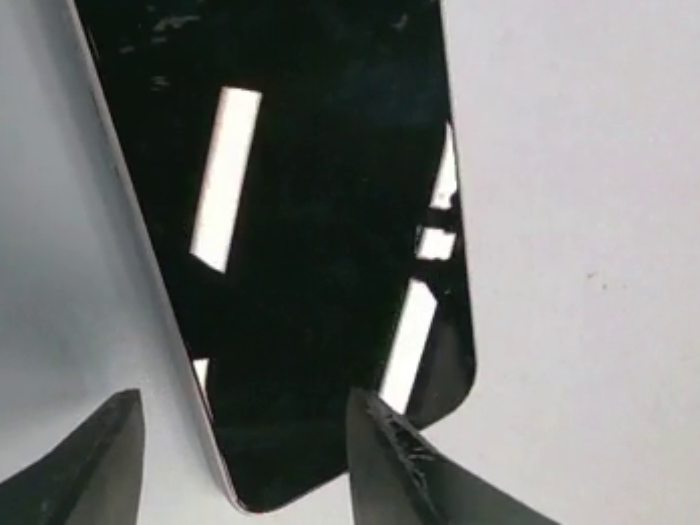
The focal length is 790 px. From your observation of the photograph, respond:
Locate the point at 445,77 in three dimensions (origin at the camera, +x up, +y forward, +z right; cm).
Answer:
(4.0, 17.5, 2.0)

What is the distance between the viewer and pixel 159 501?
0.546 feet

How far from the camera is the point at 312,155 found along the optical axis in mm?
160

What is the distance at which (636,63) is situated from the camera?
21.4cm

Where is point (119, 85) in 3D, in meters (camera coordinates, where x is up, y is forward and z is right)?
(0.030, 0.132, -0.039)

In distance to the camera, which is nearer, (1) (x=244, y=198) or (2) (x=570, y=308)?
(1) (x=244, y=198)

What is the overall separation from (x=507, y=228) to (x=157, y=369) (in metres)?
0.10

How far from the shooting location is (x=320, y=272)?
0.17m

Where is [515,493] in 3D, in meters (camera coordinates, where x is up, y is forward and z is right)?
(-0.069, 0.238, 0.049)

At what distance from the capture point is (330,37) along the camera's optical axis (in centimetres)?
15.5

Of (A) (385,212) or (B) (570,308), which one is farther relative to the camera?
(B) (570,308)

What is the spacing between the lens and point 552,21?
193 millimetres

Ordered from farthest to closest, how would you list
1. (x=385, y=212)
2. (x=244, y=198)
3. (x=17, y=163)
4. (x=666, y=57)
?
(x=666, y=57) → (x=385, y=212) → (x=244, y=198) → (x=17, y=163)

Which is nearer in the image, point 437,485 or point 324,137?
point 437,485

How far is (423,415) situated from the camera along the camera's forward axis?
199 millimetres

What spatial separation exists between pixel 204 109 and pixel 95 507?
2.93 inches

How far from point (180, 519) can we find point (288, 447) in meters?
0.03

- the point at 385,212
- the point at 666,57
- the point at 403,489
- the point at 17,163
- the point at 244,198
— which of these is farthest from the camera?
the point at 666,57

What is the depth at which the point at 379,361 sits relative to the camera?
0.19 m

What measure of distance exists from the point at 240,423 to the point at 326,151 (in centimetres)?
6.0

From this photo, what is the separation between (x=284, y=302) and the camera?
165 millimetres

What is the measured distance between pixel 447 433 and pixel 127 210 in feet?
0.37

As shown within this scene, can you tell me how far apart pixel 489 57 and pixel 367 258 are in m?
0.05
